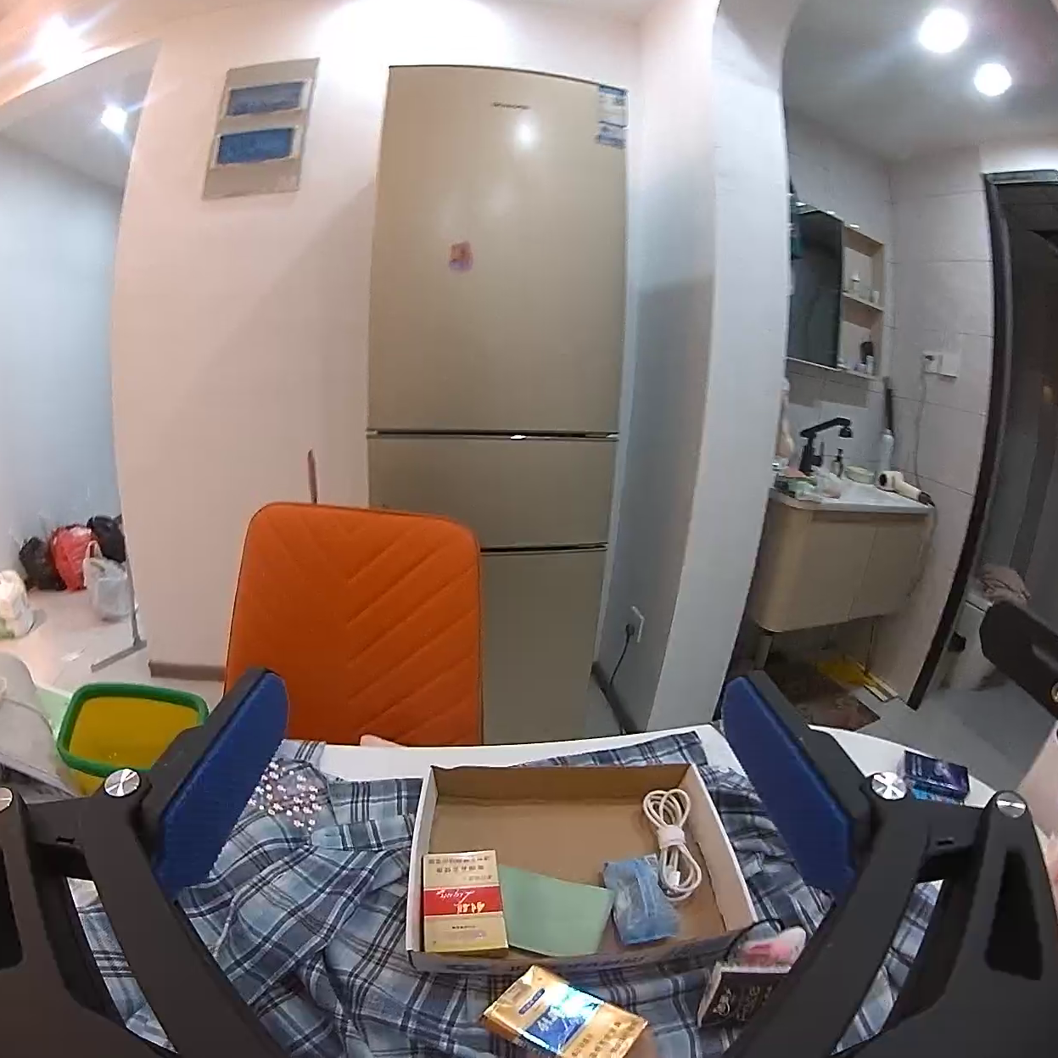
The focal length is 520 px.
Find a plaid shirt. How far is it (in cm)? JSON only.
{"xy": [299, 918], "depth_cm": 25.8}
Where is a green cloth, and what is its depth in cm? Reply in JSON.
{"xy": [553, 918], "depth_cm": 29.6}
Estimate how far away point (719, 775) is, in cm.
44.9
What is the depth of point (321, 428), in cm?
145.2
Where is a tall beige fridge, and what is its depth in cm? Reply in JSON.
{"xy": [501, 182], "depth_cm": 87.7}
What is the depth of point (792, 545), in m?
1.313
